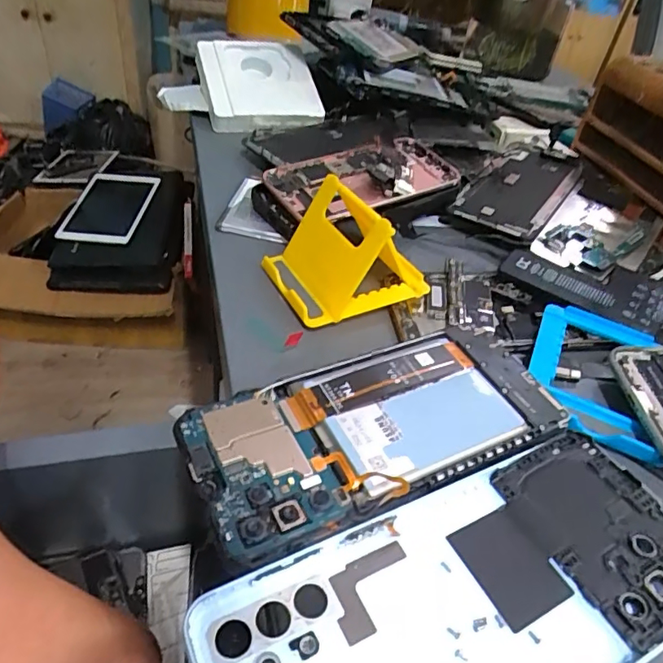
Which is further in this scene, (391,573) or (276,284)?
(276,284)

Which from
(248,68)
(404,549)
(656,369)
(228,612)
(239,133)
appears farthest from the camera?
(248,68)

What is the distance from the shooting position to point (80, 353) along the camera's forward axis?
1202 millimetres

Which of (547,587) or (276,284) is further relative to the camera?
(276,284)

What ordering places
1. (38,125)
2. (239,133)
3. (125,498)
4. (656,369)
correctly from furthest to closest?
(38,125) > (239,133) > (125,498) > (656,369)

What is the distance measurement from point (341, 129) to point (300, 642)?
0.41m

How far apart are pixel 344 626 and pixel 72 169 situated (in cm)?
157.6

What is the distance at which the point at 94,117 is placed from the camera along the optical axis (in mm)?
1765

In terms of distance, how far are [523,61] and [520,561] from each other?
690 millimetres

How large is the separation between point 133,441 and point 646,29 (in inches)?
92.89

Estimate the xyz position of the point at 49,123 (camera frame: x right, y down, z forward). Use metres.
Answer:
(-0.961, -0.709, 1.807)

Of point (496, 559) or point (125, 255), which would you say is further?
point (125, 255)

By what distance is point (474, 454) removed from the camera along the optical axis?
0.21 m

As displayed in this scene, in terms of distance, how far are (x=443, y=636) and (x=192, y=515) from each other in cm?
21.6

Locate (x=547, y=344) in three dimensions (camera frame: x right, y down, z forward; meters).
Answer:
(0.117, 0.007, 0.287)

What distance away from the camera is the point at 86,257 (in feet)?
3.76

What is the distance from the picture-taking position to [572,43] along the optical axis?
2.37 m

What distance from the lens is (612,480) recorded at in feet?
0.69

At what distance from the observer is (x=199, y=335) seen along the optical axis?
118.3 cm

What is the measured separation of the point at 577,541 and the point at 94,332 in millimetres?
1212

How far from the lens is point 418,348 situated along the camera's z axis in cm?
25.5

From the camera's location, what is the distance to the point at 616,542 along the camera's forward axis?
0.19 m

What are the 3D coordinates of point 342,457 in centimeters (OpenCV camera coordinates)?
(0.4, 4.9, 20.6)
